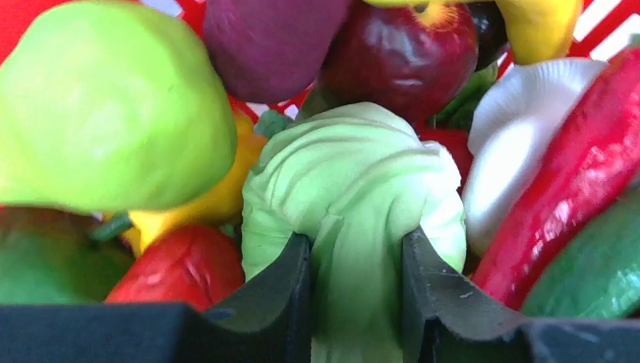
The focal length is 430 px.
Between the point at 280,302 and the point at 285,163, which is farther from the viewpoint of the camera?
the point at 285,163

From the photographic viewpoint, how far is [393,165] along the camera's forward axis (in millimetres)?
121

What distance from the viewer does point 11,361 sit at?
0.112ft

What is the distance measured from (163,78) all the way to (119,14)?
0.073ft

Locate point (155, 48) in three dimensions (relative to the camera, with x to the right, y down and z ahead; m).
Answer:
(-0.046, -0.038, 0.125)

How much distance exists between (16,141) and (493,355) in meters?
0.132

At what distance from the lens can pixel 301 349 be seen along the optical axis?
8.3 centimetres

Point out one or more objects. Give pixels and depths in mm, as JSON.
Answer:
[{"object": "red chili", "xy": [588, 158], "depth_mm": 133}, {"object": "green pear", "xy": [95, 108], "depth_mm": 118}, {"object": "purple vegetable", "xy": [268, 10], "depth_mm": 127}, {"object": "dark red apple", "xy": [401, 49], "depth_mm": 149}, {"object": "white mushroom", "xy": [519, 138], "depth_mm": 155}, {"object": "green cabbage", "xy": [352, 187], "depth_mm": 121}]

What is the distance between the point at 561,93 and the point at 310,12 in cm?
9.8

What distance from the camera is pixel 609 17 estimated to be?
17.4cm

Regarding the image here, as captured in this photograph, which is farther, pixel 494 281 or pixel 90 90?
pixel 494 281

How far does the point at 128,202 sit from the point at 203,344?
0.101 meters

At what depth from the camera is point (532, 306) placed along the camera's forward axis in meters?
0.128

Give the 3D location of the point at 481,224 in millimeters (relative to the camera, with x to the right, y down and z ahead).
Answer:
(61, 16, 156)

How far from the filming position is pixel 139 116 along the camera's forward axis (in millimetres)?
121

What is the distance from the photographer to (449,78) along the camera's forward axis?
161mm

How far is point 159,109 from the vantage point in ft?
0.403

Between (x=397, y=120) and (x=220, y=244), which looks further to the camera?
(x=220, y=244)
